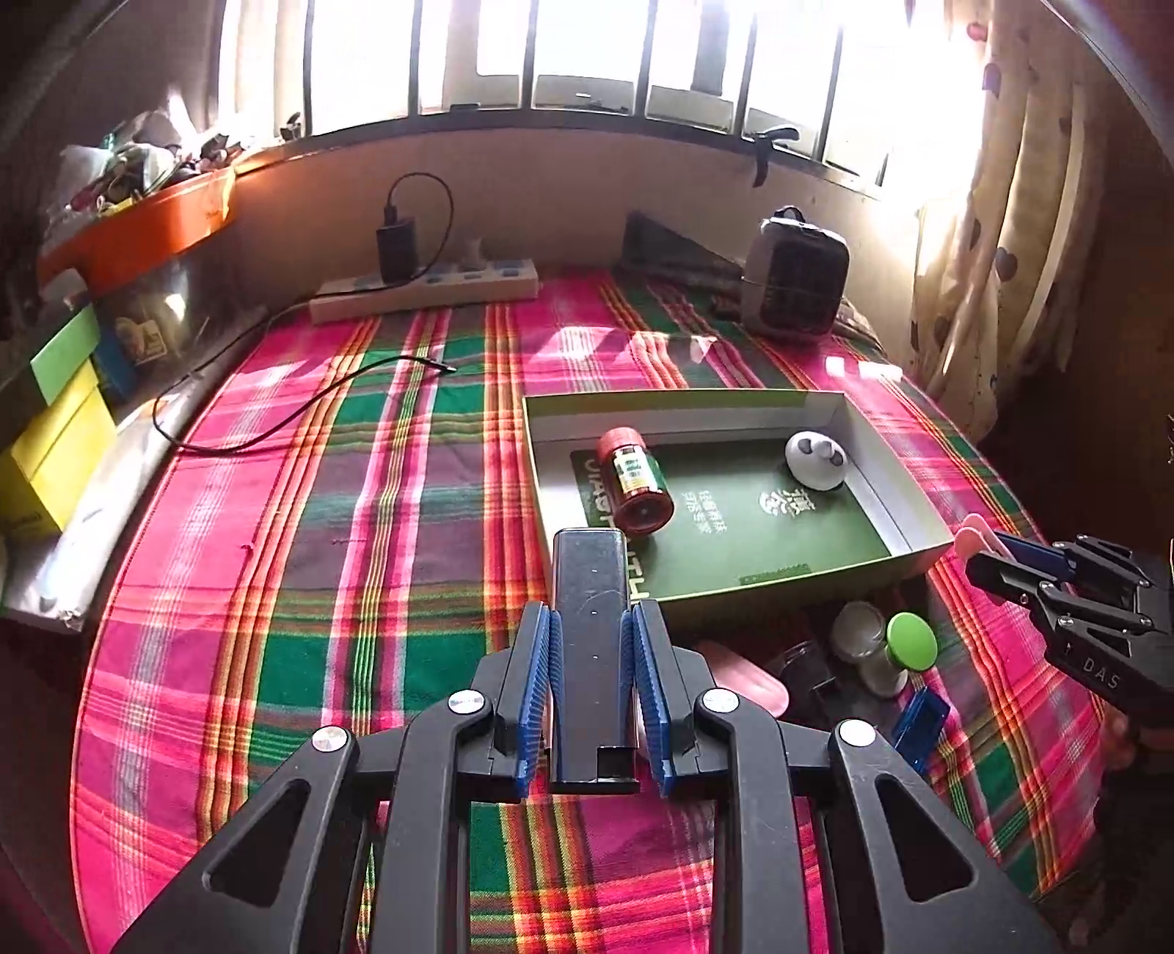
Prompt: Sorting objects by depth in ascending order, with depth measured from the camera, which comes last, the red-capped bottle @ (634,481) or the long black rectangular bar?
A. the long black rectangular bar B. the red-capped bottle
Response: B

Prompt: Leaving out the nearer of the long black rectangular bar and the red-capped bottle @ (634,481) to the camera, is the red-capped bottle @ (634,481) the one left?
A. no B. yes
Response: B

